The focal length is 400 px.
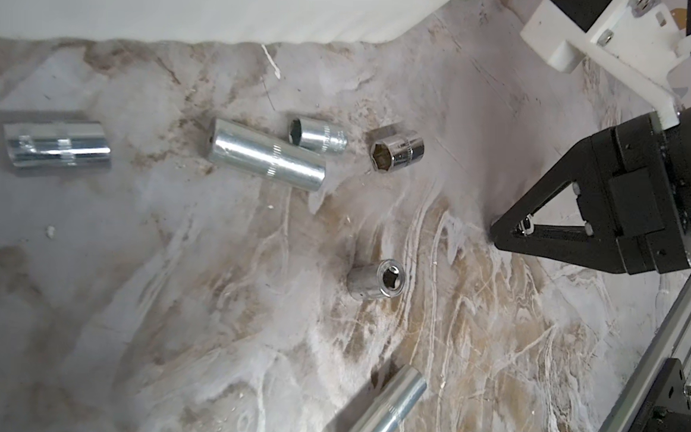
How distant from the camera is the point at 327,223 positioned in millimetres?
196

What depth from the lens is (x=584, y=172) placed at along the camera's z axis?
195 mm

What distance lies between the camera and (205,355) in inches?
6.13

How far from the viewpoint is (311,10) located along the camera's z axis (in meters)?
0.161

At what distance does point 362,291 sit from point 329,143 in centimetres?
6.6

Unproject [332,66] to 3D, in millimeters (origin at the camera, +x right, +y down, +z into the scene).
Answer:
(-5, -69, 216)

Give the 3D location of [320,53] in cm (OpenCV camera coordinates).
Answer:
(-1.1, -7.4, 21.4)

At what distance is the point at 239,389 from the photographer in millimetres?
160

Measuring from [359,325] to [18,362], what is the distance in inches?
4.93

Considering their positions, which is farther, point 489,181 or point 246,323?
point 489,181

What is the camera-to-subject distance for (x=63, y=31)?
140mm

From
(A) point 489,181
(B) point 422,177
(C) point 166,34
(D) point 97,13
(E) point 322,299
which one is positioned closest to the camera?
(D) point 97,13

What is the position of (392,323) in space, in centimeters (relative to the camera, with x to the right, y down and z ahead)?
(2.6, 5.4, 20.5)

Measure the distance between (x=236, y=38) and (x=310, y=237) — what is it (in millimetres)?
81

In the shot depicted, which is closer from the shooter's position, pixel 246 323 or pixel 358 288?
pixel 246 323

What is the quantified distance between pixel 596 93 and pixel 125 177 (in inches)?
16.16

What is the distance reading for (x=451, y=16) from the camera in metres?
0.278

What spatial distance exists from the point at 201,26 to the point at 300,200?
0.237 feet

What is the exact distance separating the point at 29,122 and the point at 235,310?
0.085 meters

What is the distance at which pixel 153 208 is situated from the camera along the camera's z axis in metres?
0.158

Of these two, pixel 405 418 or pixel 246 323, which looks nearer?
pixel 246 323

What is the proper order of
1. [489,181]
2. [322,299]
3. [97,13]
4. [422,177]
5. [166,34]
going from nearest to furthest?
[97,13] < [166,34] < [322,299] < [422,177] < [489,181]

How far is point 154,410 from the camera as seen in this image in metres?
0.143
